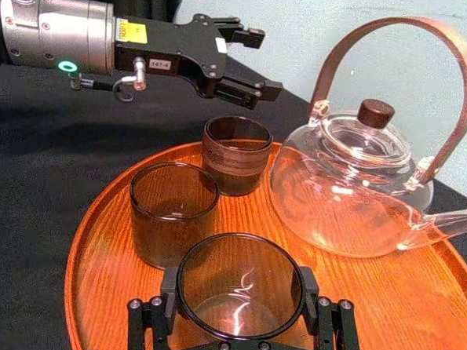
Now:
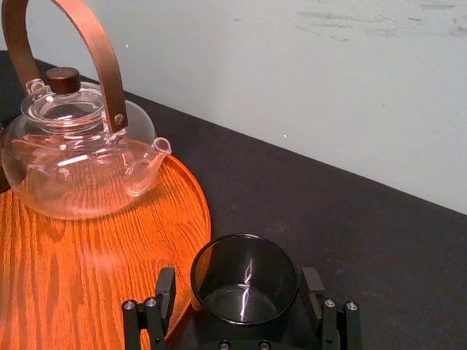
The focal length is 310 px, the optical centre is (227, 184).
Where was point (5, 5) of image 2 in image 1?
[356, 32]
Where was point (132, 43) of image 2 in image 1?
[361, 71]
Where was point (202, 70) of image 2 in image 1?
[446, 120]
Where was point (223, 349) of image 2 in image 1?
on the gripper
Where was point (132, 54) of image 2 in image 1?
[355, 82]
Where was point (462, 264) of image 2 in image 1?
out of view
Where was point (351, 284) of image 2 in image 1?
out of view
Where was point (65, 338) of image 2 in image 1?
out of view
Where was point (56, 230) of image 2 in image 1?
[308, 255]
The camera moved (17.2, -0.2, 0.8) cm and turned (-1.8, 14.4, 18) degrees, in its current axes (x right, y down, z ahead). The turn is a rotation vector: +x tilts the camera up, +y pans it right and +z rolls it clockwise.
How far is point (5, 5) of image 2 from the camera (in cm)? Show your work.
In image 1: (356, 32)
Lens distortion: small
Corrected for the turn = (356, 32) rotated by (1.8, -14.4, -18) degrees = (223, 8)
Parallax in x = 223 - 5 = 218 px
Pixels from centre = 223 - 227 = -4 px
Depth = (focal length · move right - pixels from centre · move ahead) / parallax = (310 · 17.2 - (-4) · 0.8) / 218 = (5332 - (-3.2)) / 218 = 5335.2 / 218 = 24.5 cm
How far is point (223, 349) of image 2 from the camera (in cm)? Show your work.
In image 1: it moves with the camera, so can't triangulate
Estimated depth ≈ 12.4 cm
